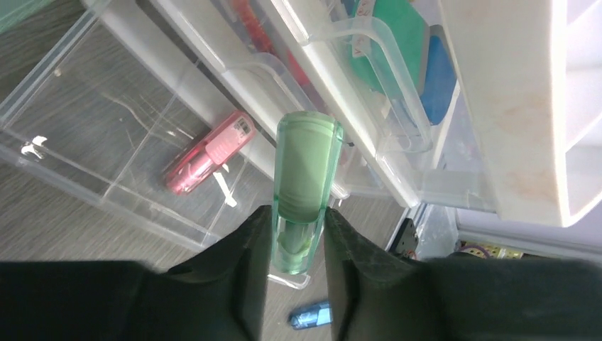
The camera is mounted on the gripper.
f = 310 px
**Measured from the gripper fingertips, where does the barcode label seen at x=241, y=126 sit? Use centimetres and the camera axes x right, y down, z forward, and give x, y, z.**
-4.5, -5.5, 10.2

